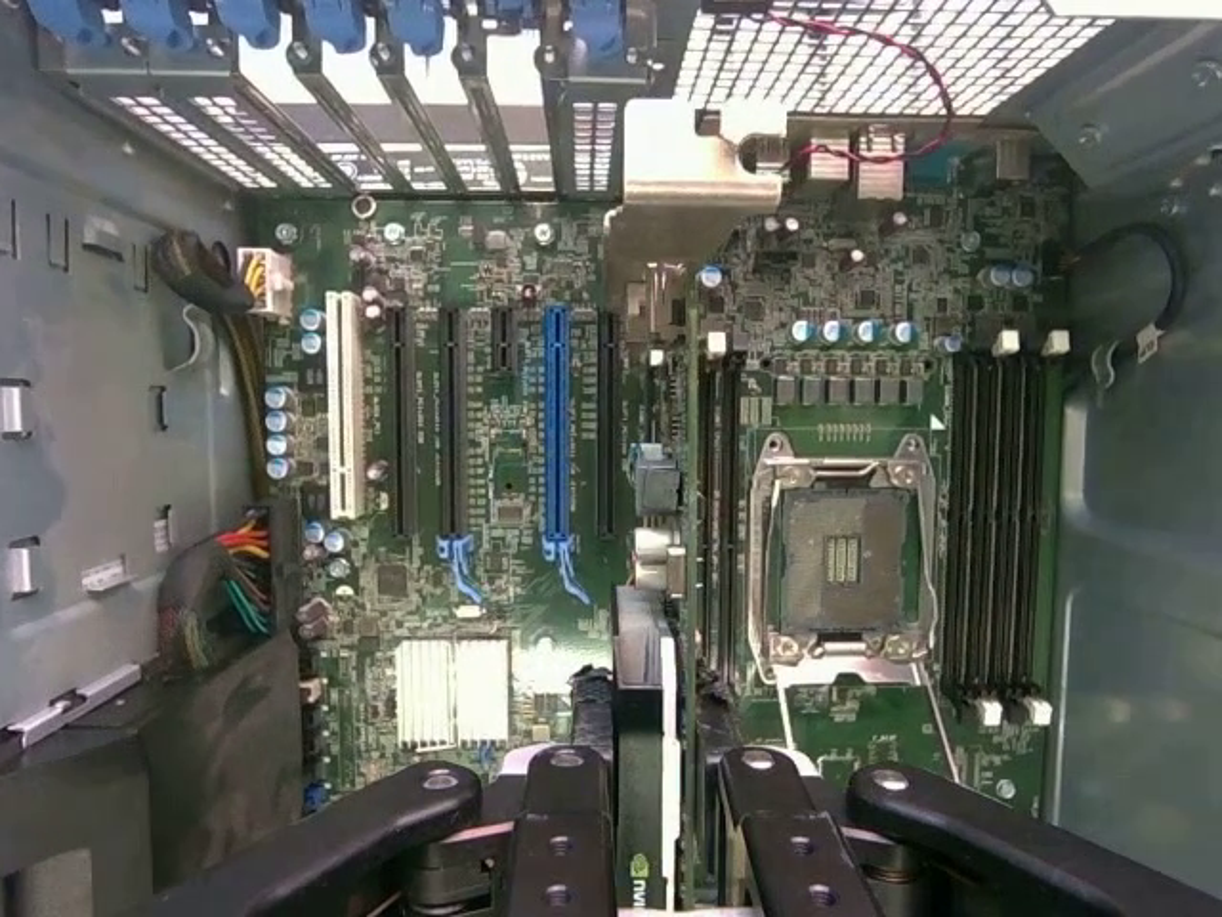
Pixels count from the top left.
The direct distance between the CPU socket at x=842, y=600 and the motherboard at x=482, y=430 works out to 161 mm.
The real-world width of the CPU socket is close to 75 mm.
